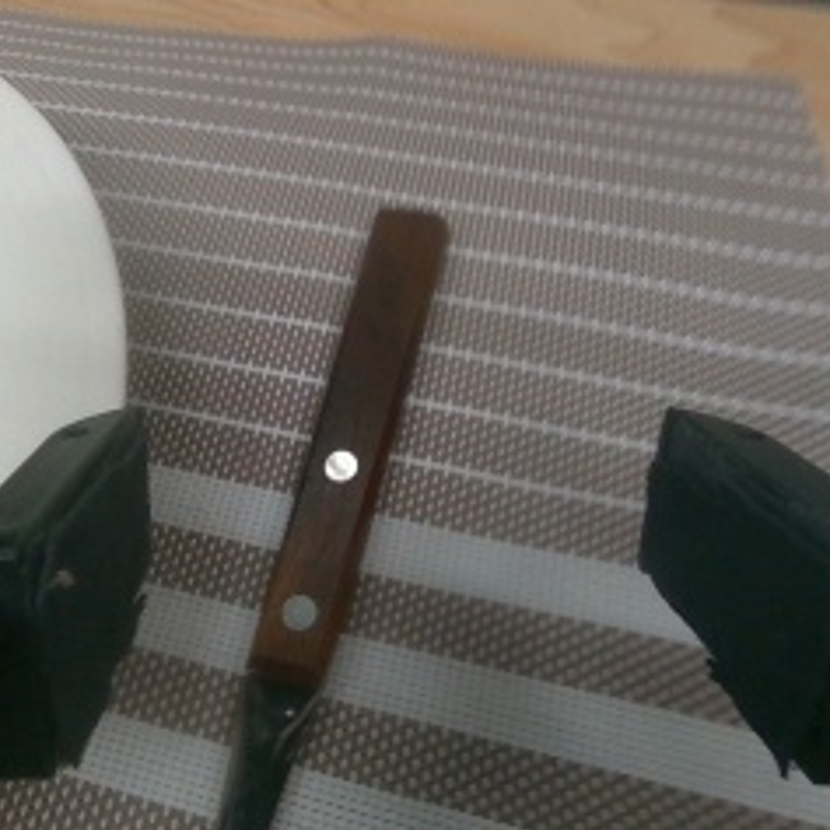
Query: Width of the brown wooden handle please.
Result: about 0.014 m
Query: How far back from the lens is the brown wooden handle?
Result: about 0.130 m
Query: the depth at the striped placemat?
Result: about 0.125 m
